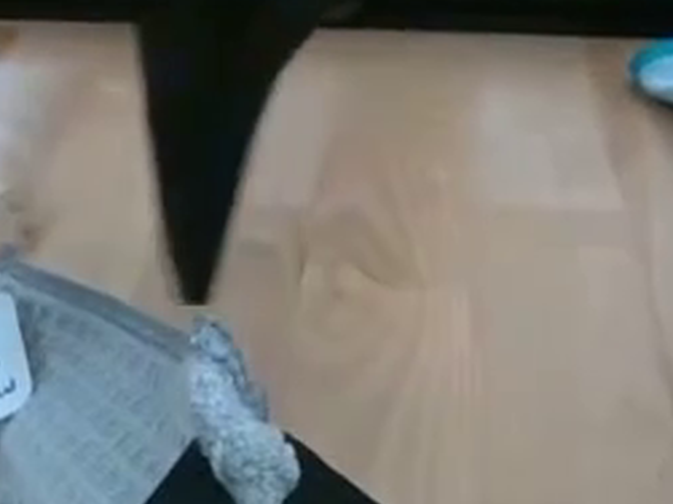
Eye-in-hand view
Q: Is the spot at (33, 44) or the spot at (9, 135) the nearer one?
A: The spot at (9, 135)
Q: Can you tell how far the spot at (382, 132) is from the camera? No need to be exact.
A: ~32 cm
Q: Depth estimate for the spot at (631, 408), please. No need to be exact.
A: ~23 cm
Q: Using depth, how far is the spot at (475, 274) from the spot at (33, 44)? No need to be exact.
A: ~22 cm
